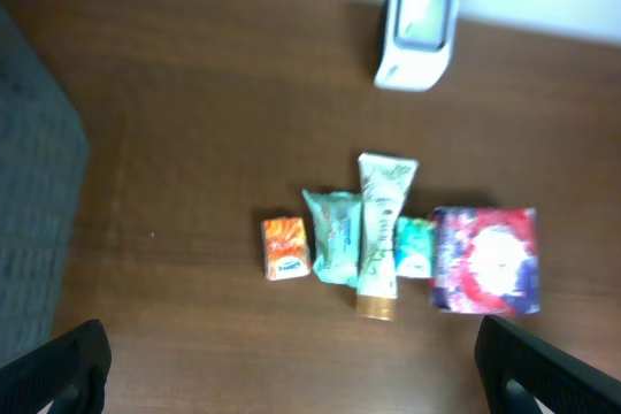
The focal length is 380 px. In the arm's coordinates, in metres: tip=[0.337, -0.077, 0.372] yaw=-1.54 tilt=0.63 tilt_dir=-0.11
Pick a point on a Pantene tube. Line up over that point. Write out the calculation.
Pantene tube: at (388, 171)
Where the gripper would land: (263, 284)
Error right in the image ≈ 0.163 m
Error up in the image ≈ 0.148 m
Image right, in the arm's axes = (cos(yaw), sin(yaw)) = (cos(-1.54), sin(-1.54)) = (0.031, -1.000)
Image up, in the arm's axes = (-sin(yaw), cos(yaw)) = (1.000, 0.031)
Move = error right * image right + error up * image up = 0.163 * (0.031, -1.000) + 0.148 * (1.000, 0.031) = (0.153, -0.158) m
Target = tip + move = (0.337, -0.077) + (0.153, -0.158) = (0.490, -0.235) m
Length of the move = sqrt(0.153^2 + (-0.158)^2) = 0.220 m
Lined up to begin with (within 0.02 m)? 0.220 >= 0.02, so no
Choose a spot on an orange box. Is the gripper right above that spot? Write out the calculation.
Orange box: at (285, 239)
Where the gripper would land: (263, 284)
Error right in the image ≈ 0.027 m
Error up in the image ≈ 0.056 m
Image right, in the arm's axes = (cos(yaw), sin(yaw)) = (cos(-1.54), sin(-1.54)) = (0.031, -1.000)
Image up, in the arm's axes = (-sin(yaw), cos(yaw)) = (1.000, 0.031)
Move = error right * image right + error up * image up = 0.027 * (0.031, -1.000) + 0.056 * (1.000, 0.031) = (0.057, -0.025) m
Target = tip + move = (0.337, -0.077) + (0.057, -0.025) = (0.394, -0.102) m
Length of the move = sqrt(0.057^2 + (-0.025)^2) = 0.062 m
Lined up (within 0.02 m)? 0.062 >= 0.02, so no
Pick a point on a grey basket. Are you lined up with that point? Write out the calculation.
Grey basket: at (7, 144)
Where the gripper would land: (263, 284)
Error right in the image ≈ -0.206 m
Error up in the image ≈ 0.113 m
Image right, in the arm's axes = (cos(yaw), sin(yaw)) = (cos(-1.54), sin(-1.54)) = (0.031, -1.000)
Image up, in the arm's axes = (-sin(yaw), cos(yaw)) = (1.000, 0.031)
Move = error right * image right + error up * image up = -0.206 * (0.031, -1.000) + 0.113 * (1.000, 0.031) = (0.107, 0.210) m
Target = tip + move = (0.337, -0.077) + (0.107, 0.210) = (0.444, 0.133) m
Length of the move = sqrt(0.107^2 + 0.210^2) = 0.236 m
Lined up (within 0.02 m)? 0.236 >= 0.02, so no
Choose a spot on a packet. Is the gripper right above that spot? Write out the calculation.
Packet: at (336, 206)
Where the gripper would land: (263, 284)
Error right in the image ≈ 0.090 m
Error up in the image ≈ 0.098 m
Image right, in the arm's axes = (cos(yaw), sin(yaw)) = (cos(-1.54), sin(-1.54)) = (0.031, -1.000)
Image up, in the arm's axes = (-sin(yaw), cos(yaw)) = (1.000, 0.031)
Move = error right * image right + error up * image up = 0.090 * (0.031, -1.000) + 0.098 * (1.000, 0.031) = (0.101, -0.087) m
Target = tip + move = (0.337, -0.077) + (0.101, -0.087) = (0.438, -0.164) m
Length of the move = sqrt(0.101^2 + (-0.087)^2) = 0.133 m
Lined up (within 0.02 m)? 0.133 >= 0.02, so no
